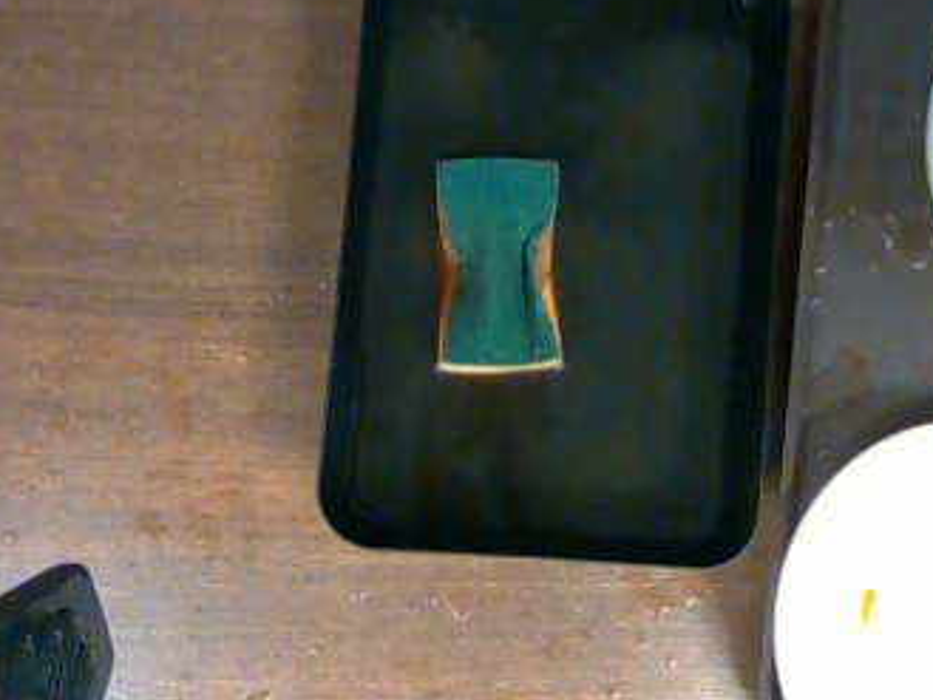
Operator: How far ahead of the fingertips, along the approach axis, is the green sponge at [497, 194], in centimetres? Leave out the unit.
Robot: 31.2
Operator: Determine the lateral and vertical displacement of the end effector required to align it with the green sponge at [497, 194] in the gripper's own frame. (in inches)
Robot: 1.3 to the left and 2.8 down
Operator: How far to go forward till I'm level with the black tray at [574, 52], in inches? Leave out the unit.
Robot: 14.8
